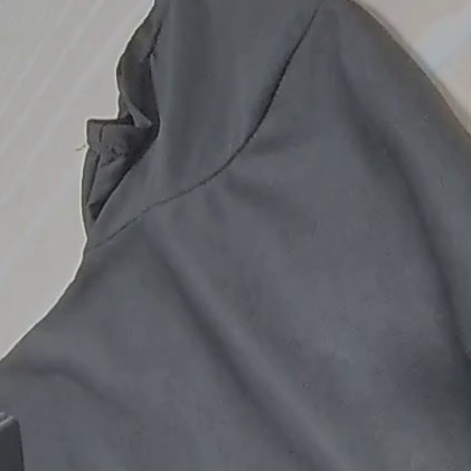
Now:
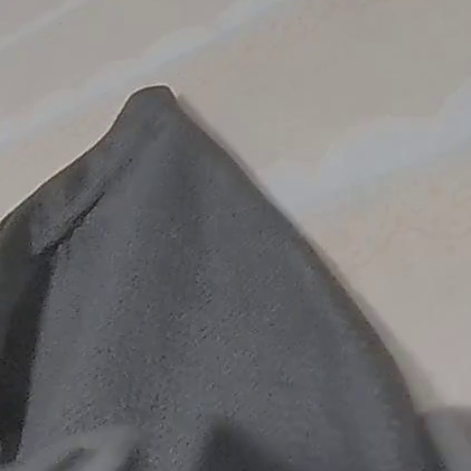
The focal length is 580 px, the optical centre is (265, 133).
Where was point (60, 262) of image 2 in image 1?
[153, 51]
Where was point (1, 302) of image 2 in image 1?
[133, 79]
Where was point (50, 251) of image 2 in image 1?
[147, 52]
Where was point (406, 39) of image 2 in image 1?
out of view
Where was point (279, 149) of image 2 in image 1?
out of view
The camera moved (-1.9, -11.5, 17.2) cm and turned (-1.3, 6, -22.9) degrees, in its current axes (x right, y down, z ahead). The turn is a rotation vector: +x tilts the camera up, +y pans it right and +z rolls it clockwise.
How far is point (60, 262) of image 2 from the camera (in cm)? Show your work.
Match in image 1: (153, 51)
Lens distortion: too large to triangulate
Depth ≈ 14.6 cm
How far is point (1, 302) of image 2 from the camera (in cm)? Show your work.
Match in image 1: (133, 79)
Lens distortion: too large to triangulate
Depth ≈ 14.2 cm
